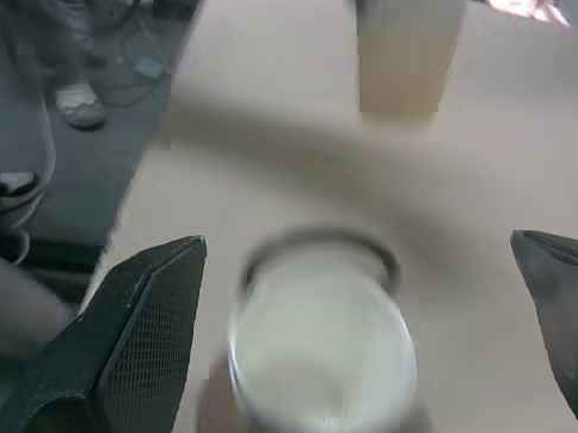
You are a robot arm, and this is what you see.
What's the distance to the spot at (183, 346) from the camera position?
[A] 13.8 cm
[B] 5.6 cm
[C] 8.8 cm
[C]
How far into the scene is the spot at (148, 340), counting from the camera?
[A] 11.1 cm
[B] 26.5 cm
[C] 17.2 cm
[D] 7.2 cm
[D]
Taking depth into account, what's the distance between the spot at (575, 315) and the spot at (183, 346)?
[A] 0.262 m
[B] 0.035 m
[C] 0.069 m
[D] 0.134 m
[C]
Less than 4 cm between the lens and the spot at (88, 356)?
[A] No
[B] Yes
[A]
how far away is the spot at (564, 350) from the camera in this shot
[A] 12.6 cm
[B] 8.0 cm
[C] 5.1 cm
[B]
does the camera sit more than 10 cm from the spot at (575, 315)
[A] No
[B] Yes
[A]
